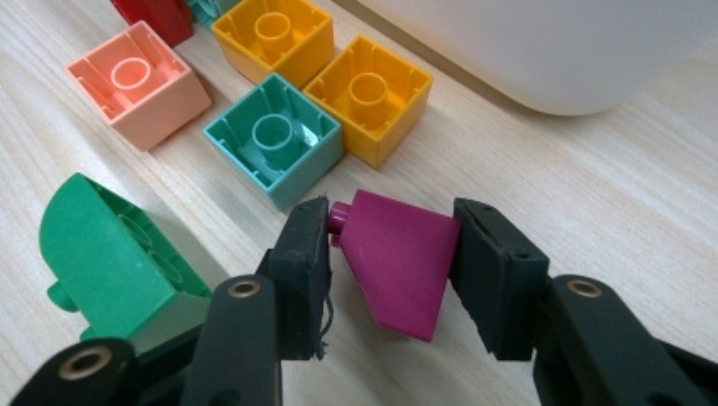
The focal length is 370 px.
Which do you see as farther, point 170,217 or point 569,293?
point 170,217

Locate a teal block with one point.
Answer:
(275, 139)

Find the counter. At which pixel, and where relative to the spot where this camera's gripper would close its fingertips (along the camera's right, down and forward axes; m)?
[644, 193], offset (0.093, -0.010, 0.018)

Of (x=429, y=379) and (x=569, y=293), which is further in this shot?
(x=429, y=379)

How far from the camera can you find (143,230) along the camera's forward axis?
0.374 feet

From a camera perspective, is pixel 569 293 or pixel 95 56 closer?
pixel 569 293

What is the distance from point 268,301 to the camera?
0.063 meters

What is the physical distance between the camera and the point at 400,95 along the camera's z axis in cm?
13.6

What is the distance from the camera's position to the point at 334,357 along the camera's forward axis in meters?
0.113

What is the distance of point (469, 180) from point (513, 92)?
0.035 m

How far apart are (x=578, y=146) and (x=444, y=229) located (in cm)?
8.3

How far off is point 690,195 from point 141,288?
0.583 feet

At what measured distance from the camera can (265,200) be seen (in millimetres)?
131

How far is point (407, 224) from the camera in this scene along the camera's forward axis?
91 mm

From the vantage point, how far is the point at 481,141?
0.455 ft

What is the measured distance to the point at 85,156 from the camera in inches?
5.45

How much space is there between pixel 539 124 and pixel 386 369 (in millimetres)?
106

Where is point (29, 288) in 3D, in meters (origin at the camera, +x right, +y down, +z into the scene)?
(-0.109, 0.029, 0.121)

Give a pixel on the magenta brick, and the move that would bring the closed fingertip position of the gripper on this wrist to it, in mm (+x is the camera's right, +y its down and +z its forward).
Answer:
(398, 261), offset (1, 8, -24)

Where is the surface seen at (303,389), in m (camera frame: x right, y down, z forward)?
(-0.016, 0.056, 0.110)
